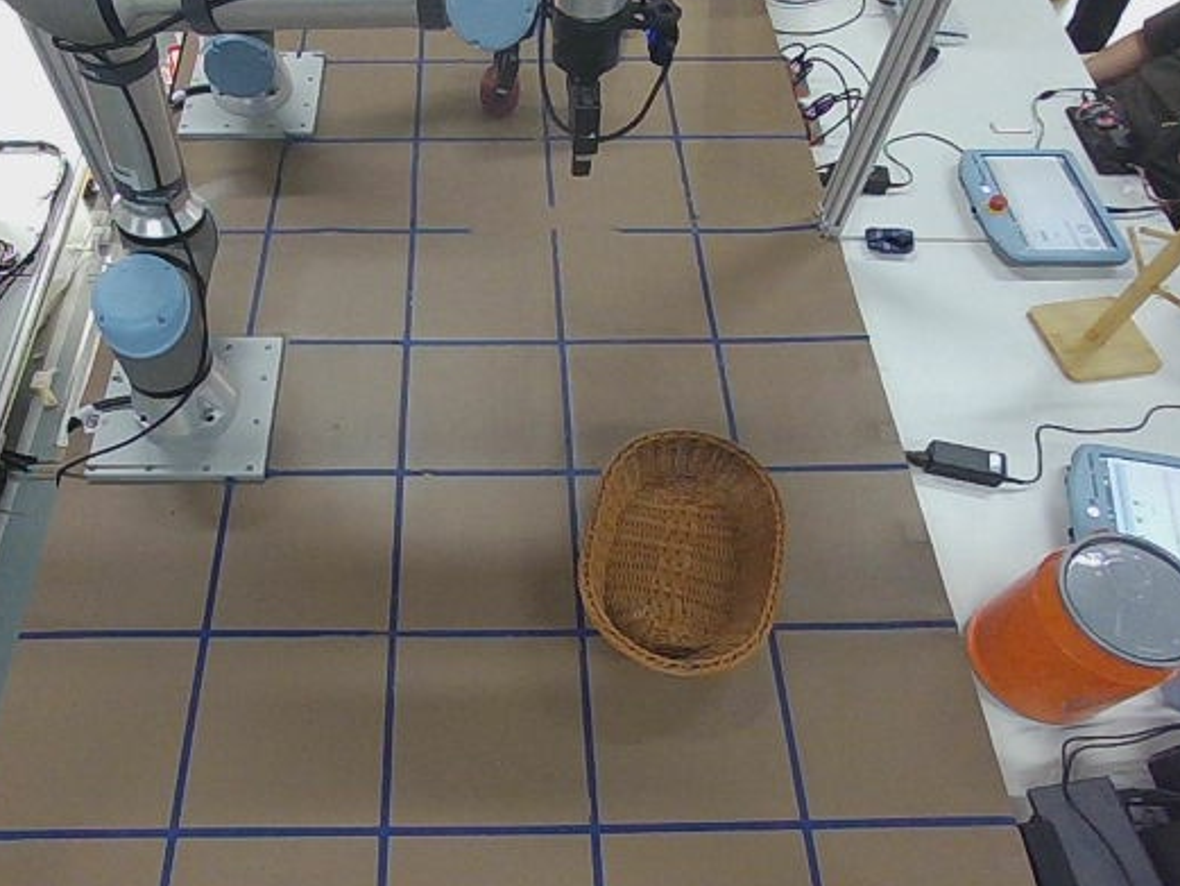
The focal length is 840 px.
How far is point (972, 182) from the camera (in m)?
1.545
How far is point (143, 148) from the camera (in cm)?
96.5
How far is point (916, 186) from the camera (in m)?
1.583
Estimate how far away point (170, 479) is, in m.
1.178
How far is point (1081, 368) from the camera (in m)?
1.349
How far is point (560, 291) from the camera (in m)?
1.355
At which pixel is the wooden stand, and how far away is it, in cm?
(1101, 338), 136.3 cm
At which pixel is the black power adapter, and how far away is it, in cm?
(947, 461), 125.4 cm
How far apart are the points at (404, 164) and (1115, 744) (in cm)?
139.4
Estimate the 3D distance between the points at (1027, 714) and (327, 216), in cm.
128.8
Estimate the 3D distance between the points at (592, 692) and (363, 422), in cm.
51.0
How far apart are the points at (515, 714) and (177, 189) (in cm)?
76.8
